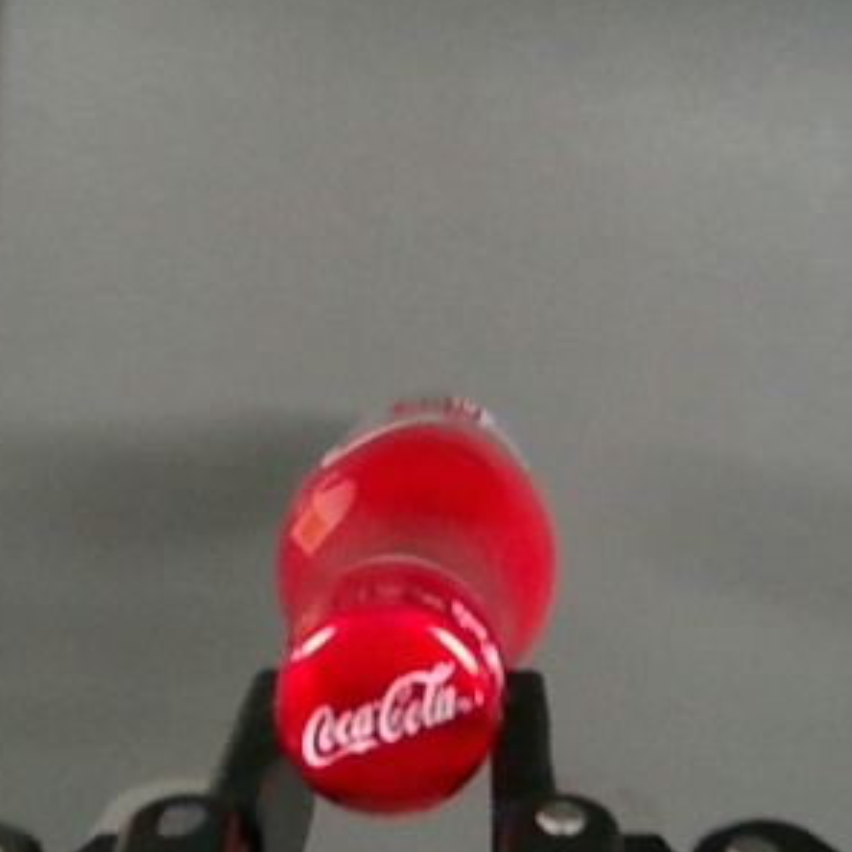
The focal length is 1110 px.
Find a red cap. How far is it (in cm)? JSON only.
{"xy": [392, 683], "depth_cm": 12.8}
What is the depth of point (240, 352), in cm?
45.6
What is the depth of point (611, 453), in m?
0.458
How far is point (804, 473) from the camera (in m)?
0.457
